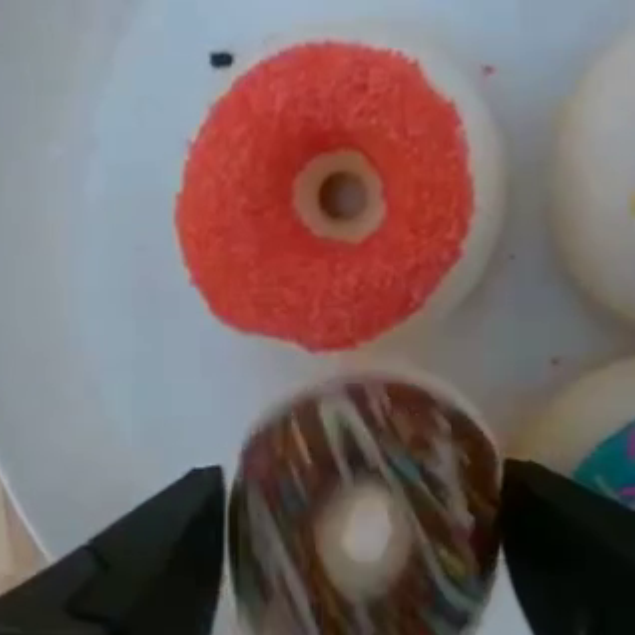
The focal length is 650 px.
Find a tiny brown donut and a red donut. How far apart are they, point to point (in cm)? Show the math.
Tiny brown donut: pixel (364, 500), depth ≈ 8.9 cm
Red donut: pixel (342, 198), depth ≈ 9.7 cm
Gap across the image ≈ 4.4 cm
Depth gap = 9.7 - 8.9 = 0.8 cm
Distance = √(gap across the image² + depth gap²) = √(4.4² + 0.8²) = 4.5 cm
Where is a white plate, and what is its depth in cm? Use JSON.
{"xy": [120, 390], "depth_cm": 12.0}
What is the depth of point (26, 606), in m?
0.061
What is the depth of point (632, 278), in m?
0.096
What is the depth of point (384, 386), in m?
0.096
